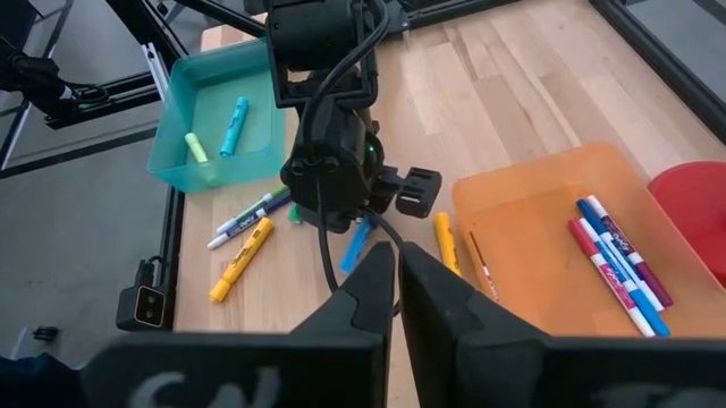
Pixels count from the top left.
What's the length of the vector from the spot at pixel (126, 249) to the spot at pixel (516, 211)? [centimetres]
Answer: 167.9
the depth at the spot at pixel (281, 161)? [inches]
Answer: 21.8
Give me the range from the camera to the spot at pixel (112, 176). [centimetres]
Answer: 187.5
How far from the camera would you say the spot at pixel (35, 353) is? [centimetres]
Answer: 138.4
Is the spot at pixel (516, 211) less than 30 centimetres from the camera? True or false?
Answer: False
